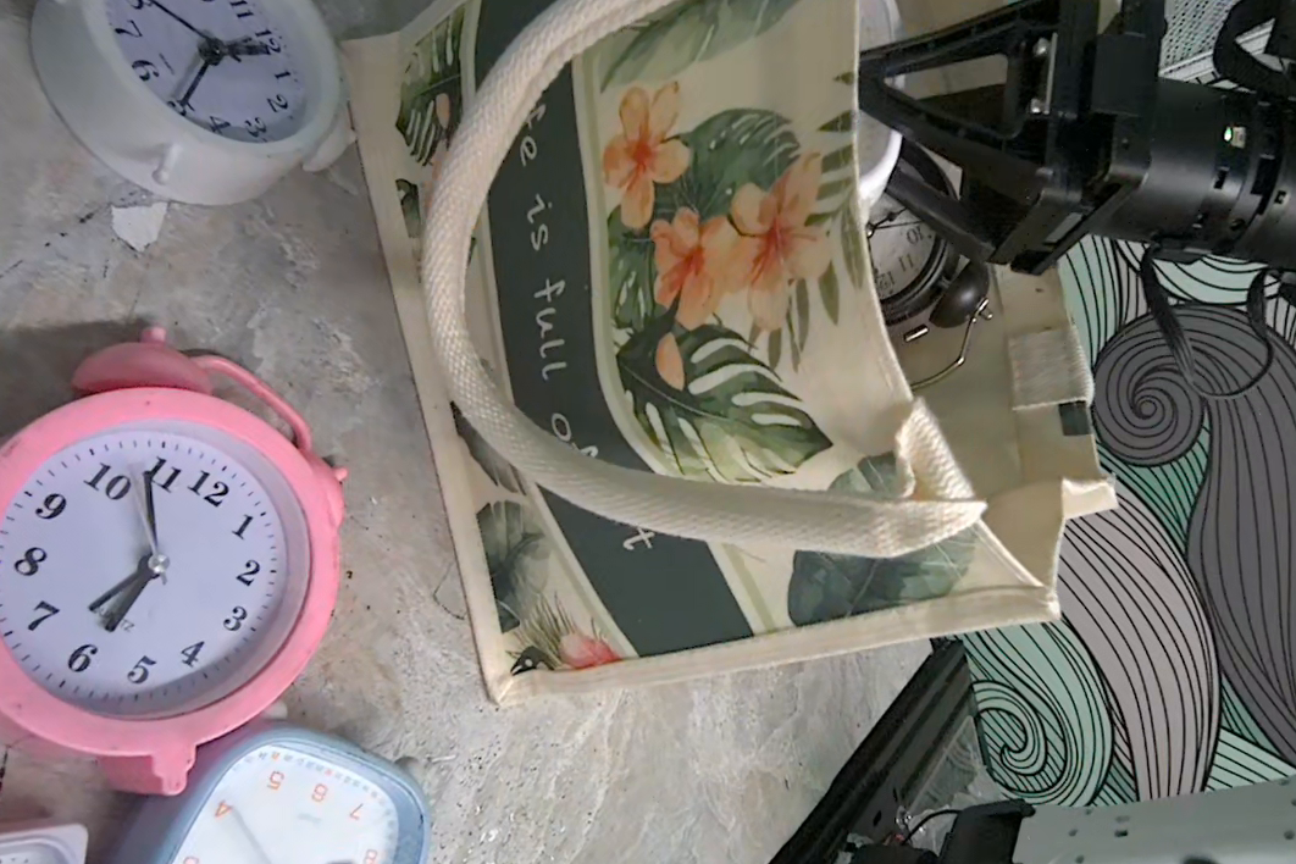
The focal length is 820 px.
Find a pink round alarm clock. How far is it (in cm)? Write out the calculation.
Pixel: (120, 560)
Edges: (42, 750), (220, 358)
Size in pixels = sqrt((220 - 42)^2 + (750 - 358)^2) = 431 px
True size ≈ 13.4 cm
Distance = focal length * true size / size in pixels = 820 * 13.4 / 431 = 25.5 cm
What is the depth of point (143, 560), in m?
0.260
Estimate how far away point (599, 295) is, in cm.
27.7
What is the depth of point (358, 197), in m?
0.369
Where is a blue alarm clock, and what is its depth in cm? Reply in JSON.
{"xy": [291, 804], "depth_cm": 28.3}
